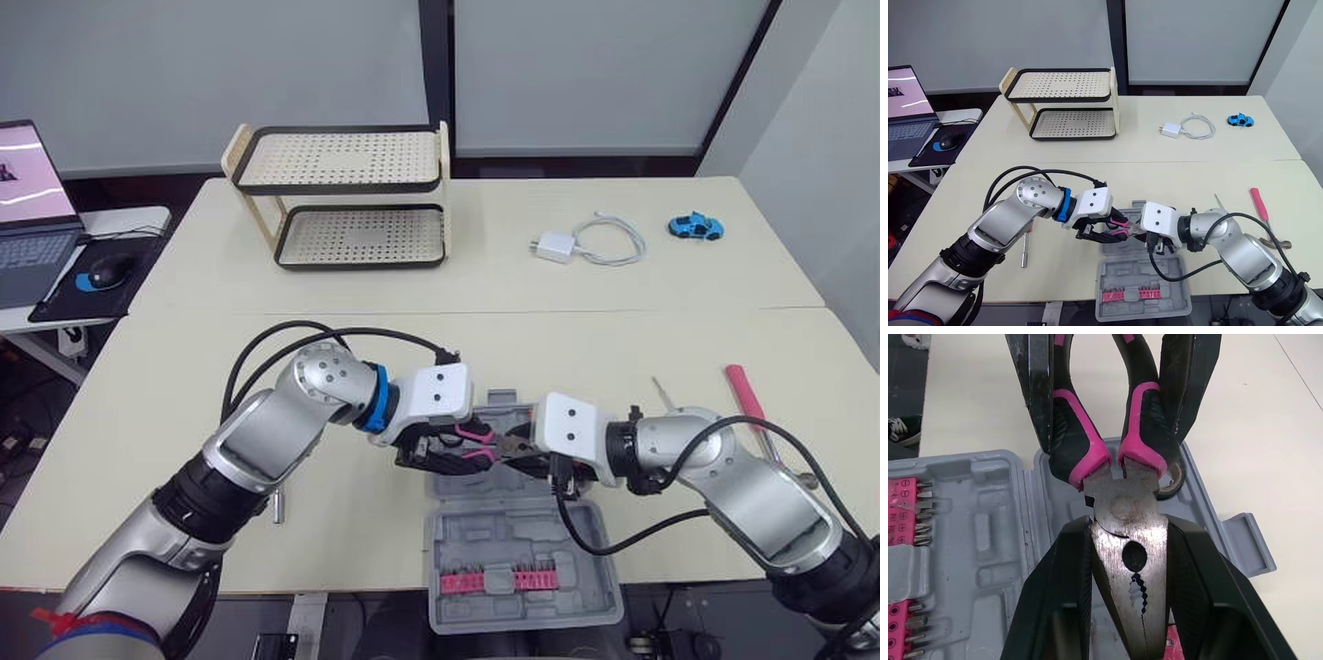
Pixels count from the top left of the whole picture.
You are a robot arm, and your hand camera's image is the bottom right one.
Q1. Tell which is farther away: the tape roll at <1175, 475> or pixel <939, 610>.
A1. The tape roll at <1175, 475>, by depth.

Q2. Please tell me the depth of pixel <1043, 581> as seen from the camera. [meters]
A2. Approximately 0.065 m.

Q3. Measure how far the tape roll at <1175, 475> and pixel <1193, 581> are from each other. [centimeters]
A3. I'd say 15.7 cm.

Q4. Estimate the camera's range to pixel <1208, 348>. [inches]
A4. Estimated at 3.4 in.

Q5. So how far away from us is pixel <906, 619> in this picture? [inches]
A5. 5.7 in or so.

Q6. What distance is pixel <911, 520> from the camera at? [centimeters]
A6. Roughly 16.5 cm from the viewpoint.

